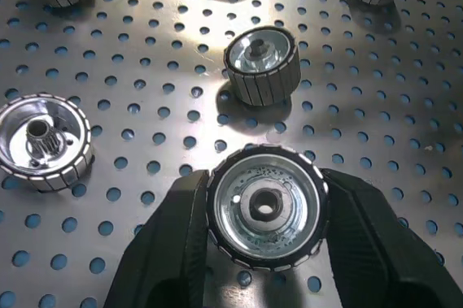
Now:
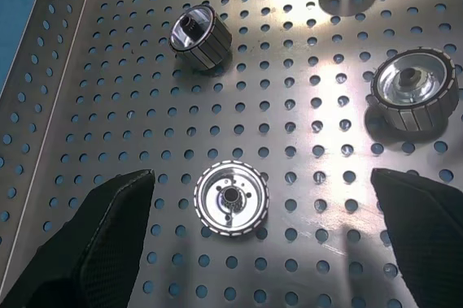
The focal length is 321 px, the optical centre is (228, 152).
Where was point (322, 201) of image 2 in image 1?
[156, 163]
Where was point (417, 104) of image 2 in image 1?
[260, 72]
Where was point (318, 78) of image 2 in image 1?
[180, 44]
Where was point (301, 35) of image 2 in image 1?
[173, 1]
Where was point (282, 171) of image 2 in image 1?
[120, 127]
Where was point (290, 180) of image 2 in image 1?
[126, 137]
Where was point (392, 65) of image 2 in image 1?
[247, 38]
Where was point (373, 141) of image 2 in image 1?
[221, 112]
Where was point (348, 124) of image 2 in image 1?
[200, 92]
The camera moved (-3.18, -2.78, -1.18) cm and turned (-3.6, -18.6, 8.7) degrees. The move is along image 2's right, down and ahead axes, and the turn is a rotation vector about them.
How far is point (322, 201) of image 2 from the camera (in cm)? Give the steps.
In image 1: (156, 163)
Lens distortion: small
Corrected for the turn = (156, 163) rotated by (3.6, 18.6, -8.7) degrees = (262, 145)
Disparity in x = 262 - 322 = -60 px
Pixels from centre = 262 - 228 = 34 px
Depth = (focal length * move right - pixels from centre * move ahead) / disparity = (321 * (-3.18) - 34 * (-1.18)) / (-60) = (-1020.78 - (-40.12)) / (-60) = -980.66 / (-60) = 16.3 cm
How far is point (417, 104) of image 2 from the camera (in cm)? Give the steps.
In image 1: (260, 72)
Lens distortion: small
Corrected for the turn = (260, 72) rotated by (3.6, 18.6, -8.7) degrees = (358, 29)
Disparity in y = 29 - 104 = -75 px
Pixels from centre = 29 - 152 = -123 px
Depth = (focal length * move down - pixels from centre * move ahead) / disparity = (321 * (-2.78) - (-123) * (-1.18)) / (-75) = (-892.38 - 145.14) / (-75) = -1037.52 / (-75) = 13.8 cm
